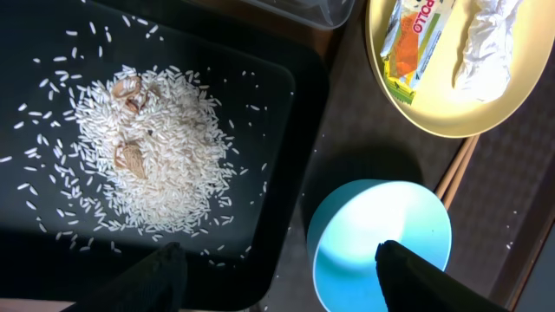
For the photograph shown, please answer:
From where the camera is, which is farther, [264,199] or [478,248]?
[478,248]

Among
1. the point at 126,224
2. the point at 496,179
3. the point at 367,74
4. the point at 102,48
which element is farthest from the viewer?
the point at 496,179

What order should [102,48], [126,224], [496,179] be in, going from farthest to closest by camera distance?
[496,179]
[126,224]
[102,48]

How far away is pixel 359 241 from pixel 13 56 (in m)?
0.285

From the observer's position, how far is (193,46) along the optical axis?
192mm

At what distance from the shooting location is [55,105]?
177 millimetres

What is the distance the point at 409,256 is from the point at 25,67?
228 millimetres

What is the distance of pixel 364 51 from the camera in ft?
0.740

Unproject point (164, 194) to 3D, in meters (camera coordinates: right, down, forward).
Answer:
(-0.082, 0.027, 0.200)

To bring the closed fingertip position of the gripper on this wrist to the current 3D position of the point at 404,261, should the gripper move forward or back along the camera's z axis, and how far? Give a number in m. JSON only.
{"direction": "back", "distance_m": 0.018}

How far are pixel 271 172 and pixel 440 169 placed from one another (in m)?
0.167

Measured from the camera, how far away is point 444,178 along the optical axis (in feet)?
0.887

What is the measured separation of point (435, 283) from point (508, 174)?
0.310 metres

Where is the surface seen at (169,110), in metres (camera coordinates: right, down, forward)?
(-0.074, -0.031, 0.189)

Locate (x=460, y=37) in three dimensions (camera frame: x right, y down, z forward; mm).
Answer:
(158, -104, 243)

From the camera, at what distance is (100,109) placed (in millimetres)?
183

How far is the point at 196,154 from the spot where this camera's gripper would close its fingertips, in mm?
125

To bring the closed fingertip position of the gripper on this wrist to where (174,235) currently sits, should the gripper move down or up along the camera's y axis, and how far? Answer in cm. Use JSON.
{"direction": "down", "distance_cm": 2.7}

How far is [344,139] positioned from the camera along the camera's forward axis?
0.236 metres

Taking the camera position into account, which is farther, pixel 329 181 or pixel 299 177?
pixel 329 181

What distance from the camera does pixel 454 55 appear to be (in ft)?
0.804

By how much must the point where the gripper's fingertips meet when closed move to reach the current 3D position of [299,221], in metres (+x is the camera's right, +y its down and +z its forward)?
(0.018, 0.022, 0.145)

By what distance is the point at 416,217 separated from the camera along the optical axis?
0.800 feet

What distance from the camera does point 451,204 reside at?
0.282m

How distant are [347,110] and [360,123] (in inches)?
0.66

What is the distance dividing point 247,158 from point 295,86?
6.6cm

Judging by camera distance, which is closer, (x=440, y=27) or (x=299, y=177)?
(x=299, y=177)
